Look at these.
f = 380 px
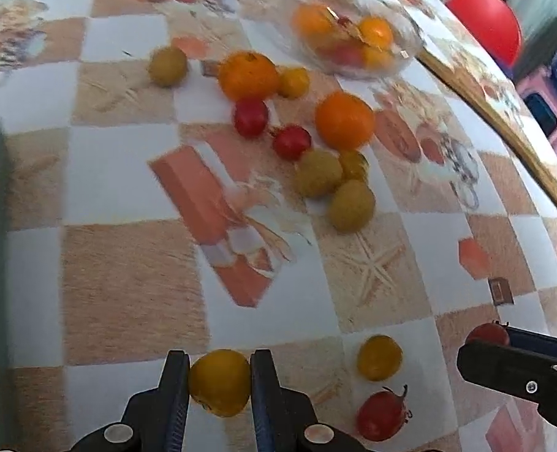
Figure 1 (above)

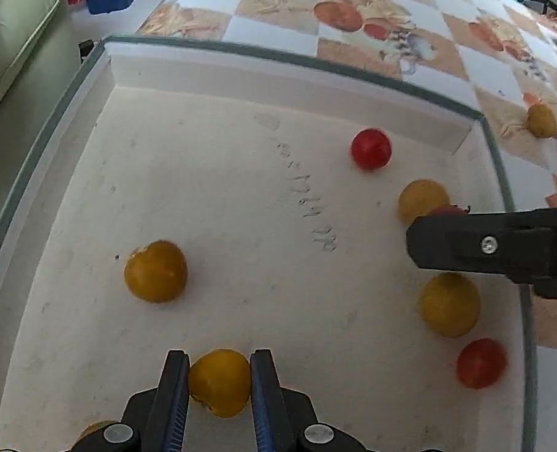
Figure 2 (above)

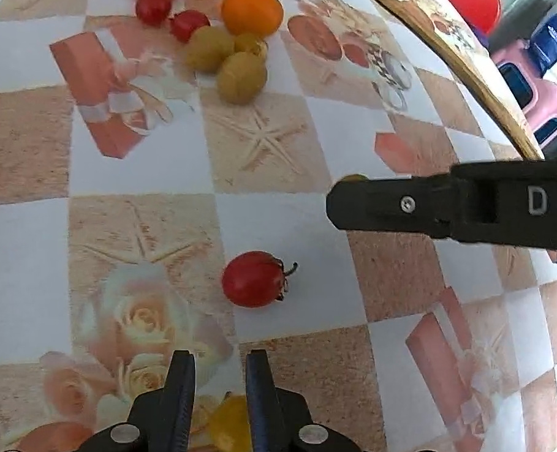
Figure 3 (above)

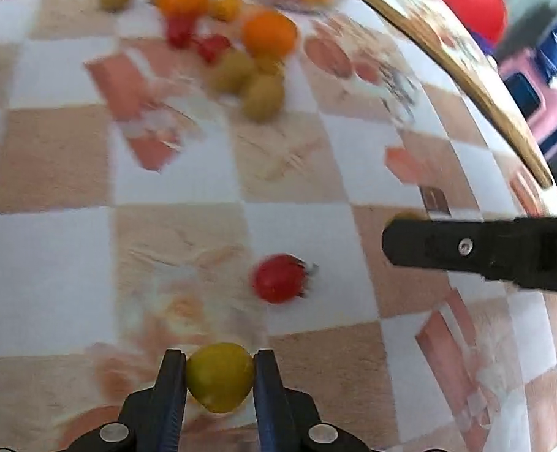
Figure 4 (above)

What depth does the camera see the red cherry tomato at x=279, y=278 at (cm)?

15.8

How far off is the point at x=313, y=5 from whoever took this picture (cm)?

28.1

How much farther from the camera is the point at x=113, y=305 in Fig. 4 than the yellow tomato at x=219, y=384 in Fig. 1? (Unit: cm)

3.6

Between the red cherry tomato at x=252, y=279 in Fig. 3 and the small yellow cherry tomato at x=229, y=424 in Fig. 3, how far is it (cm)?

5.5

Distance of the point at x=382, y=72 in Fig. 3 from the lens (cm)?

26.5

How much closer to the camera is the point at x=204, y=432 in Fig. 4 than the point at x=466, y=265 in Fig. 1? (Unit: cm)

9.4

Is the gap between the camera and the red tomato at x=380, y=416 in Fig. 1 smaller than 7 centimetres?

nope

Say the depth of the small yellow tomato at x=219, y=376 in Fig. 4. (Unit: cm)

10.5

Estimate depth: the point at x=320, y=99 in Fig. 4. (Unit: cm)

24.5

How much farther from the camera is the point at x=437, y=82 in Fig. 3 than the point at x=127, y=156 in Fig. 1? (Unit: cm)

11.5

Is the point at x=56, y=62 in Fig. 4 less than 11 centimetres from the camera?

nope

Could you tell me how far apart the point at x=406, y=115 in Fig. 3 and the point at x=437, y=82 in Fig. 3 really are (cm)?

8.8

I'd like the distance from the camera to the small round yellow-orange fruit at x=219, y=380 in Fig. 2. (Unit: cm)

10.7

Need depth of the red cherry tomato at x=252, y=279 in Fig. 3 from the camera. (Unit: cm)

13.8

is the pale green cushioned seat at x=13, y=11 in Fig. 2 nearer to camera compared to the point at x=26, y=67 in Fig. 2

yep

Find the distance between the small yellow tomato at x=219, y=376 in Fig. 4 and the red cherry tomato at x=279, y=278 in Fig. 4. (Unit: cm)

6.0

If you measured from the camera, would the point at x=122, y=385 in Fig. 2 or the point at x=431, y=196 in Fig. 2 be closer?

point at x=122, y=385 in Fig. 2

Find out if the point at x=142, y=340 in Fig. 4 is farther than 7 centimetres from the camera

yep

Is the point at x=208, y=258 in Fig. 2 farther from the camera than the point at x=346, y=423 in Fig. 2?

yep

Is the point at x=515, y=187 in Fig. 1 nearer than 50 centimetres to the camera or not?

yep

